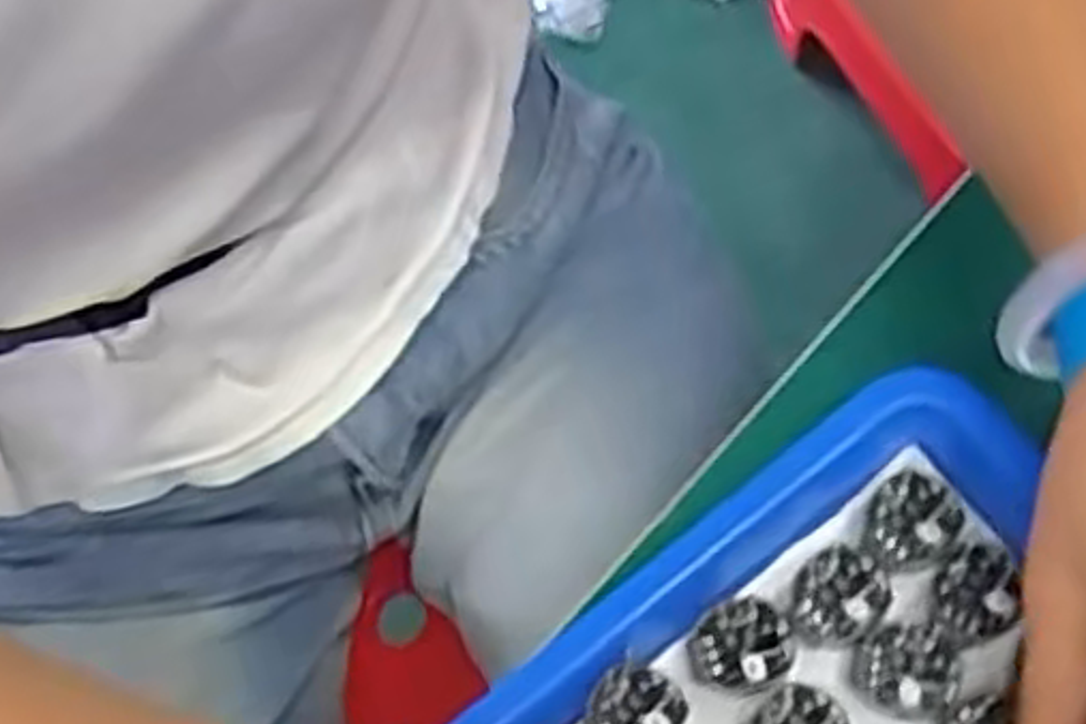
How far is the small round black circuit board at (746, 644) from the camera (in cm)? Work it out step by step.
Endpoints: (686, 645), (794, 646)
True size ≈ 2.9 cm
Size in pixels = sqrt((794 - 686)^2 + (646 - 645)^2) = 108 px
Focal length ≈ 1380 px
Depth = focal length * true size / size in pixels = 1380 * 2.9 / 108 = 37.1 cm
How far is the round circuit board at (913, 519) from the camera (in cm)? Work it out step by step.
Endpoints: (864, 521), (966, 521)
True size ≈ 2.8 cm
Size in pixels = 966 - 864 = 102 px
Depth = focal length * true size / size in pixels = 1380 * 2.8 / 102 = 37.9 cm
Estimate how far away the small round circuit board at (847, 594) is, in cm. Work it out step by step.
Endpoints: (790, 595), (892, 595)
True size ≈ 2.8 cm
Size in pixels = 892 - 790 = 102 px
Depth = focal length * true size / size in pixels = 1380 * 2.8 / 102 = 37.9 cm
